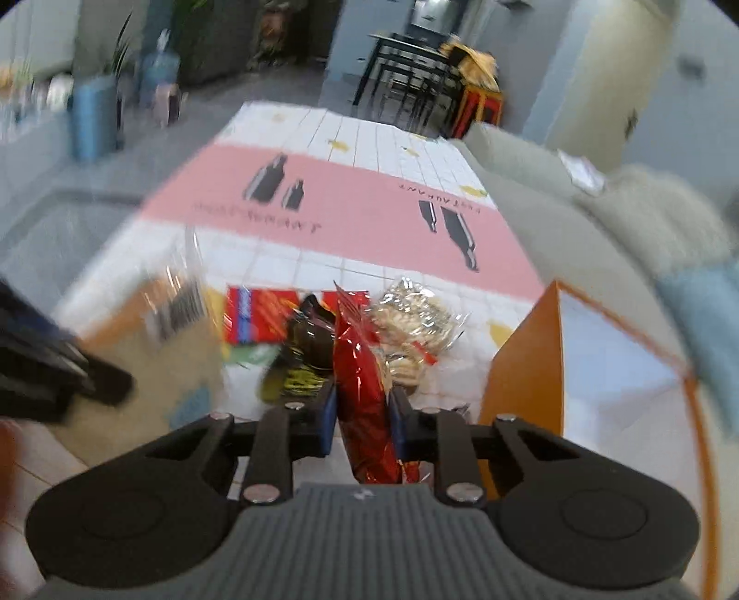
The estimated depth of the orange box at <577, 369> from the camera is 0.29 meters.
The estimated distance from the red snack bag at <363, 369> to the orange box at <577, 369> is 0.26 meters.
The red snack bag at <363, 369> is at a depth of 0.13 meters.
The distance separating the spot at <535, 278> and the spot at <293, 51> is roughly 5.31 meters.
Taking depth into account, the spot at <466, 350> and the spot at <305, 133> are 0.59 meters apart.
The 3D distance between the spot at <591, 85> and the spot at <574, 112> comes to 0.28 meters.
